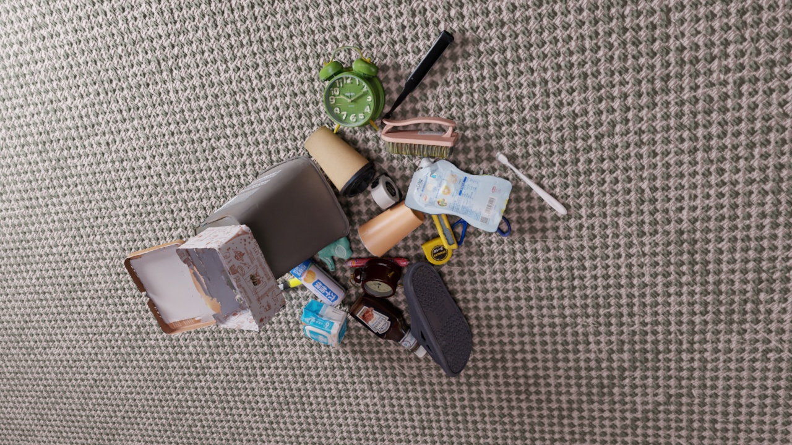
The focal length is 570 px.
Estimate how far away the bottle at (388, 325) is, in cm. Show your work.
Opposite edges: (356, 299), (426, 352)
True size across the view ≈ 19.8 cm
Size in pixels = sqrt((426 - 356)^2 + (352 - 299)^2) = 88 px
Distance from the camera = focal length * true size / size in pixels = 570 * 19.8 / 88 = 128.2 cm
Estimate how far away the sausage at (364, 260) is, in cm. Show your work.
Opposite edges: (345, 263), (409, 261)
True size across the view ≈ 13.9 cm
Size in pixels = sqrt((409 - 345)^2 + (263 - 261)^2) = 64 px
Distance from the camera = focal length * true size / size in pixels = 570 * 13.9 / 64 = 123.8 cm
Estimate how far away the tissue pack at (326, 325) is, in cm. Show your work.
Opposite edges: (301, 315), (345, 332)
True size across the view ≈ 10.6 cm
Size in pixels = sqrt((345 - 301)^2 + (332 - 315)^2) = 47 px
Distance from the camera = focal length * true size / size in pixels = 570 * 10.6 / 47 = 128.6 cm
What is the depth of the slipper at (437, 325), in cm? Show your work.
Opposite edges: (407, 269), (465, 366)
True size across the view ≈ 24.4 cm
Size in pixels = sqrt((465 - 407)^2 + (366 - 269)^2) = 113 px
Distance from the camera = focal length * true size / size in pixels = 570 * 24.4 / 113 = 123.1 cm
